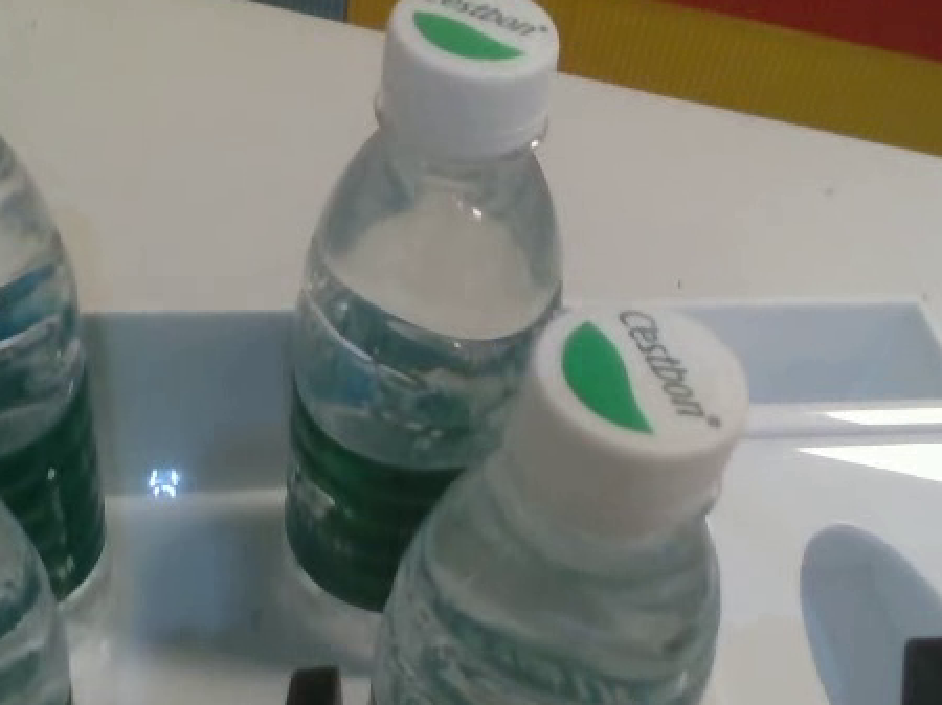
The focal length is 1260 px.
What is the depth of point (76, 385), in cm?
28.6
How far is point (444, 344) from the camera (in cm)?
26.0
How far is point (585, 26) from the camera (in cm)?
83.6
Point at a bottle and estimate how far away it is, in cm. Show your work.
Position in the image: (545, 649)
Endpoints: (418, 535), (713, 648)
Span in pixels = sqrt((713 - 418)**2 + (648 - 535)**2) = 316 px
True span ~ 5.3 cm
Distance = focal length * true span / span in pixels = 1260 * 5.3 / 316 = 21.1 cm
